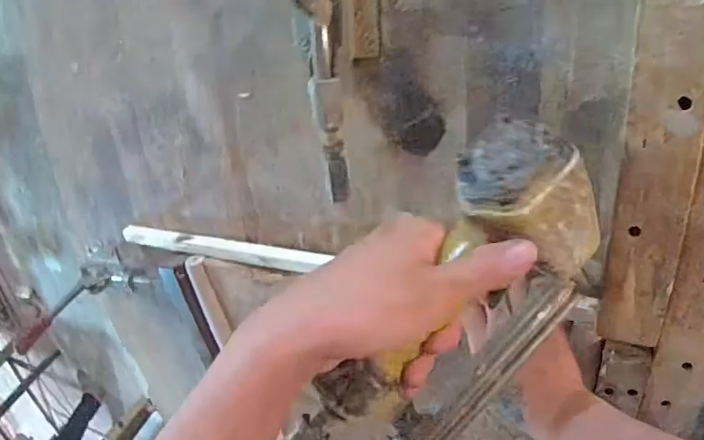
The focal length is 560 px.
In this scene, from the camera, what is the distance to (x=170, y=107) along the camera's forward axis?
0.573 metres

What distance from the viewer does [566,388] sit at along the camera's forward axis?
0.410 m

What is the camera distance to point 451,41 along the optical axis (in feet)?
1.351

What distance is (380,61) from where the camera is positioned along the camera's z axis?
444 millimetres

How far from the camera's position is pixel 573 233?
0.313 meters

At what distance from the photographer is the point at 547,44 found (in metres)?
0.375

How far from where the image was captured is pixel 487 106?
420 mm

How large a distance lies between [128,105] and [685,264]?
1.903 ft

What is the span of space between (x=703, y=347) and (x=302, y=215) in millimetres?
389

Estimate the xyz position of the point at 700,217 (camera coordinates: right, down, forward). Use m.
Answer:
(0.228, -0.008, 0.321)

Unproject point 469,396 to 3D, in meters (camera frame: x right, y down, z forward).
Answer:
(0.079, 0.122, 0.371)

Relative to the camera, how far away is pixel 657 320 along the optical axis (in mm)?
363

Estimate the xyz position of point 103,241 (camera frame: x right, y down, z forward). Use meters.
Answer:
(-0.376, 0.018, 0.781)

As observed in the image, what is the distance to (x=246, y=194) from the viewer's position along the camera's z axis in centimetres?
59.5
